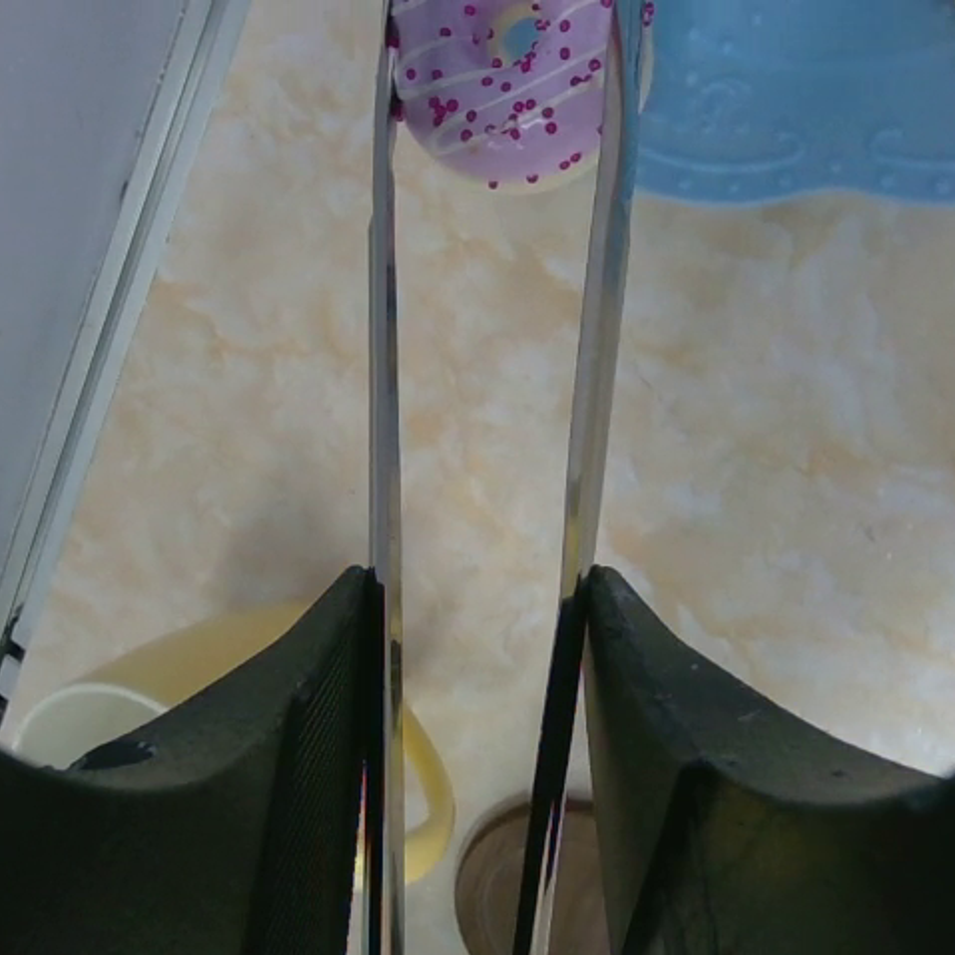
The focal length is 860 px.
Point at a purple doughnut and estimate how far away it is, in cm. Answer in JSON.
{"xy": [499, 104], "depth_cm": 14.0}
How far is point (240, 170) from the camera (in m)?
0.288
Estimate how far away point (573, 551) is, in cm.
26.8
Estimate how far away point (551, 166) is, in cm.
14.5
